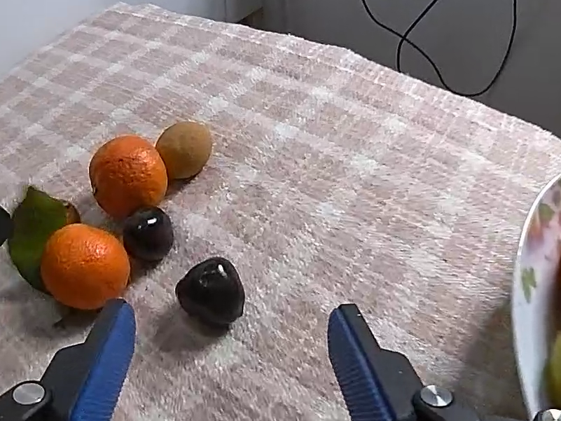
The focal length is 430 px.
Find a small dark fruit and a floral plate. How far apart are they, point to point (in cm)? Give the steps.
Small dark fruit: pixel (210, 291), depth ≈ 15.3 cm
Floral plate: pixel (541, 307), depth ≈ 12.0 cm
Offset across the image ≈ 11.8 cm
Depth offset = 15.3 − 12.0 = 3.3 cm
Total distance = √(offset across the image² + depth offset²) = √(11.8² + 3.3²) = 12.3 cm
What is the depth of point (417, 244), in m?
0.176
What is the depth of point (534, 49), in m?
0.396
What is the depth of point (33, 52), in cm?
34.9
